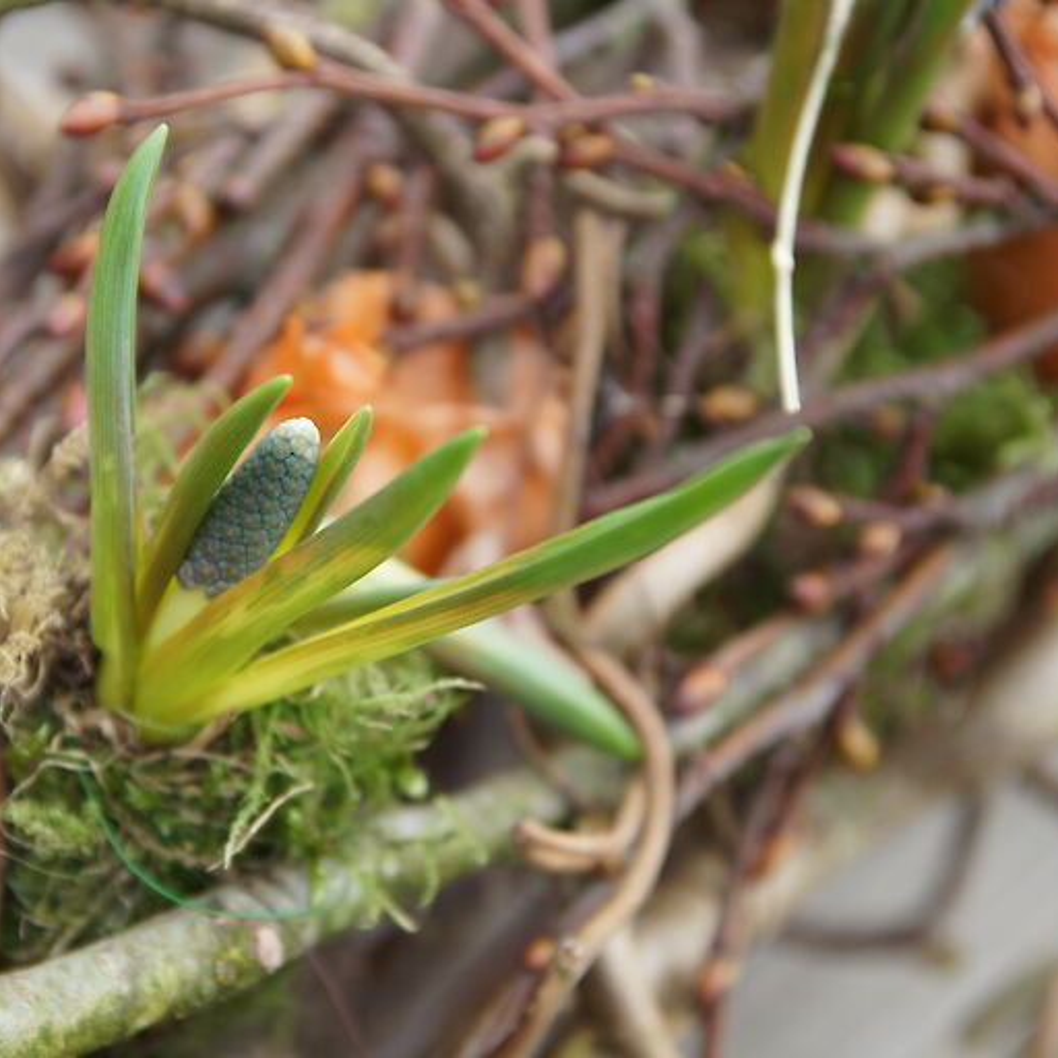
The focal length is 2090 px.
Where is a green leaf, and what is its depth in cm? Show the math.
Pixel: (501, 585)
Endpoints: (191, 716), (804, 443)
Size in the image = √((804 − 191)² + (716 − 443)²) = 671 px
Physical size ≈ 7.7 cm
Depth = focal length × physical size / size in the image = 2090 × 7.7 / 671 = 24.0 cm
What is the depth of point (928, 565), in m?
0.333
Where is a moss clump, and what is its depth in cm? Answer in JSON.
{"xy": [106, 765], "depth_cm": 26.6}
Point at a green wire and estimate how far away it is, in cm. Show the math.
Pixel: (170, 891)
Endpoints: (75, 773), (313, 916)
Size in the image = √((313 − 75)² + (916 − 773)²) = 278 px
Physical size ≈ 3.5 cm
Depth = focal length × physical size / size in the image = 2090 × 3.5 / 278 = 26.3 cm
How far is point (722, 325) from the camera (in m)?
0.345
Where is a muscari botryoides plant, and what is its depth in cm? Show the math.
Pixel: (277, 548)
Endpoints: (91, 492), (705, 517)
Size in the image = √((705 − 91)² + (517 − 492)²) = 615 px
Physical size ≈ 7.2 cm
Depth = focal length × physical size / size in the image = 2090 × 7.2 / 615 = 24.5 cm
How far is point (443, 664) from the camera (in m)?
0.282
